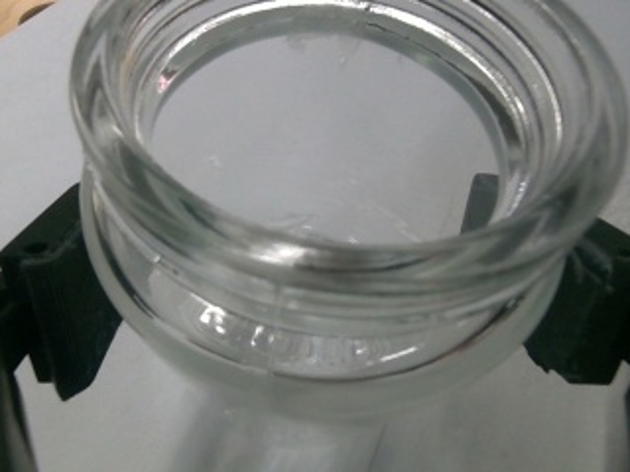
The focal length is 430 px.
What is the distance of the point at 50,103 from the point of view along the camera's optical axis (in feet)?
0.752

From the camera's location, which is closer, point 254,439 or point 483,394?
point 254,439

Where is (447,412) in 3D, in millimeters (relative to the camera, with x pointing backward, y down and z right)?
(-166, 67, 50)

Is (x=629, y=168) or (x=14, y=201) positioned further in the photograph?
(x=629, y=168)

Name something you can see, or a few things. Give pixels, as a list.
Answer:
- clear round glass jar [347, 209]

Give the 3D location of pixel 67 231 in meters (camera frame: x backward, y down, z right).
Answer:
(-0.074, -0.001, -0.045)

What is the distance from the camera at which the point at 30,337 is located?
0.070m

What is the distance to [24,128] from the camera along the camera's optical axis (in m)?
0.217

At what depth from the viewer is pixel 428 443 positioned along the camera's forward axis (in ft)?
0.520

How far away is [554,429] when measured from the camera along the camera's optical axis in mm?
168

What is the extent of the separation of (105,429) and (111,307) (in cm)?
8.8

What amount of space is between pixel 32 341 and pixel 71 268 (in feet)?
0.047

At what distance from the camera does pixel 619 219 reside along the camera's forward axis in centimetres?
23.0

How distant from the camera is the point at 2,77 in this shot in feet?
0.775

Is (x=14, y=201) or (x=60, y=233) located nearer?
(x=60, y=233)

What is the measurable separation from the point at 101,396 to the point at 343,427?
0.090 metres

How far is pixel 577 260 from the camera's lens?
77 millimetres
